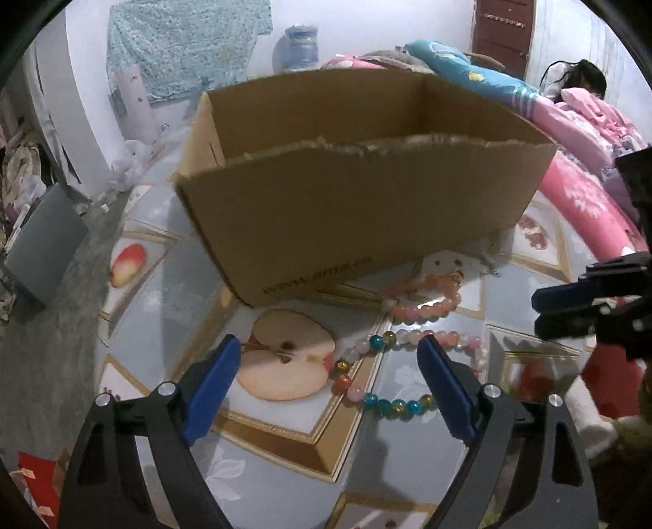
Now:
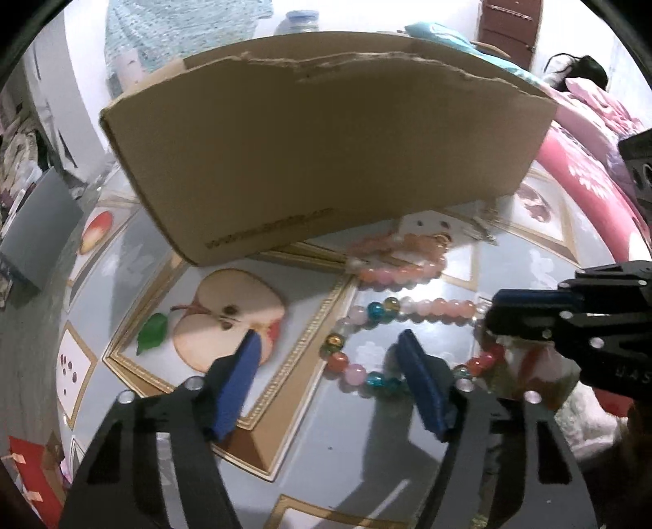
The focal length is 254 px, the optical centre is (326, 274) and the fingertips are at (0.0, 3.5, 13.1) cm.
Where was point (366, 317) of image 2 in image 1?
[400, 346]
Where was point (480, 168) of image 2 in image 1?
[490, 213]
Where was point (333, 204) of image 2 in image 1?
[370, 254]
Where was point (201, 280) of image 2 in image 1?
[255, 319]
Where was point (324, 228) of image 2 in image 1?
[360, 271]
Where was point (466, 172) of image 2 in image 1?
[479, 218]
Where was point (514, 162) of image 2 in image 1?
[518, 202]
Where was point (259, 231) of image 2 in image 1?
[310, 278]
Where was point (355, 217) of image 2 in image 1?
[388, 263]
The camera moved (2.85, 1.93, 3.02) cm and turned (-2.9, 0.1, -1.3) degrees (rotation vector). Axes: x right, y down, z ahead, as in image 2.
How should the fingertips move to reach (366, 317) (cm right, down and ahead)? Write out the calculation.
Match in image 1: (400, 346)
Lens distortion: too large to triangulate
Depth ≈ 13.9 cm
Right of the camera = (x − centre x) × depth ÷ focal length = (366 − 326) × 13.9 ÷ 254 = 2.2 cm
Down from the camera = (y − centre y) × depth ÷ focal length = (317 − 274) × 13.9 ÷ 254 = 2.4 cm
Offset = (right, down, depth) − fingertips = (2.2, 2.4, 13.9) − (0.0, 3.5, 13.1) = (2.2, -1.1, 0.8) cm
Between the fingers? maybe
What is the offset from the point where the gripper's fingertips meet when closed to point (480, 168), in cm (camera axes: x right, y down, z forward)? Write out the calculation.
Match in image 1: (490, 213)
Lens distortion: too large to triangulate
Depth ≈ 14.9 cm
Right of the camera ≈ 11.3 cm
Down from the camera ≈ -7.8 cm
Offset = (right, down, depth) − fingertips = (11.3, -7.8, 14.9) − (0.0, 3.5, 13.1) = (11.3, -11.3, 1.8) cm
Between the fingers? no
